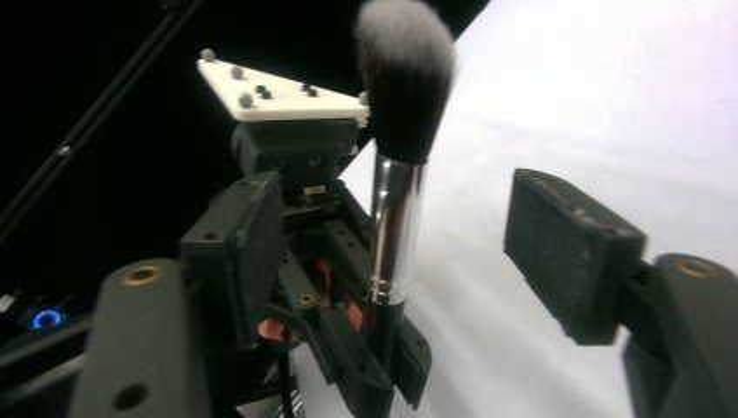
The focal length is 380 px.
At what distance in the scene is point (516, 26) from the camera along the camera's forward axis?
411mm

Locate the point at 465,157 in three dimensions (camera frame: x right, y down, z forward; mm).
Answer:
(87, -46, 338)

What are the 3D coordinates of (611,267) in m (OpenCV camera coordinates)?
(0.045, 0.011, 0.070)

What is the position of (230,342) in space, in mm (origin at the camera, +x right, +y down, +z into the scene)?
(-28, 27, 77)

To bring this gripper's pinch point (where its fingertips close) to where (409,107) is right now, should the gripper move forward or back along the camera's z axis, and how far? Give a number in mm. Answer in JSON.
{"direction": "back", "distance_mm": 35}

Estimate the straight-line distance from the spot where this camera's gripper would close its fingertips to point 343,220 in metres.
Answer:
0.090

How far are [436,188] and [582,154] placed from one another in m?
0.125

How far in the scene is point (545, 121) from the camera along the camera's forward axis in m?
0.293

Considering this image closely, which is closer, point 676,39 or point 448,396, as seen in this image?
point 448,396

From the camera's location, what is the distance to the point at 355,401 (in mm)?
120

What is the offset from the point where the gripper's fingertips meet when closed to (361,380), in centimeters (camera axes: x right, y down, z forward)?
(-1.1, 4.6, 0.4)

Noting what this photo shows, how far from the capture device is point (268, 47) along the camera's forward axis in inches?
36.50

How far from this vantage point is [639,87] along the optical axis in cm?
24.7

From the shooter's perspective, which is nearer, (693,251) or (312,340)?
(312,340)

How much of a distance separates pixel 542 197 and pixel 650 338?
1.36 inches

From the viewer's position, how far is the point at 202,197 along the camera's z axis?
3.135 ft

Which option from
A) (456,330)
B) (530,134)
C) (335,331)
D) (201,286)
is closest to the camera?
(201,286)

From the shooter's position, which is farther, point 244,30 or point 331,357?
point 244,30

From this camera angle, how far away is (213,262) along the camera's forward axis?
0.073 meters

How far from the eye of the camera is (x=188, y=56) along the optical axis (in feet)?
2.864

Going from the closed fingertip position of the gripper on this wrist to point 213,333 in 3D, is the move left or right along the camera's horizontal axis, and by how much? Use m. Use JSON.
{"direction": "left", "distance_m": 0.041}

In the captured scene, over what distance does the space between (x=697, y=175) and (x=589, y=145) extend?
0.224ft

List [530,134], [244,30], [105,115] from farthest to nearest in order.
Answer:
[244,30] > [105,115] > [530,134]

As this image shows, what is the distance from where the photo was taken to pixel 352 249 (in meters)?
0.181

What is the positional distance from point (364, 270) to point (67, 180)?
3.136 ft

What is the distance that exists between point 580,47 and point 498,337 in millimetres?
252

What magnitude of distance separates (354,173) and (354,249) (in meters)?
0.308
